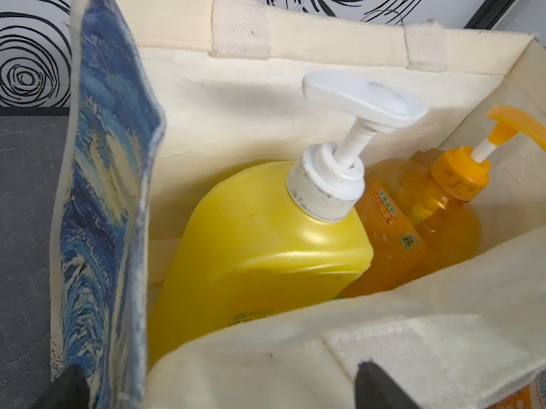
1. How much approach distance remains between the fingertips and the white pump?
Approximately 3.6 inches.
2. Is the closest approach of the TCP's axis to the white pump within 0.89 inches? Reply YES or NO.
NO.
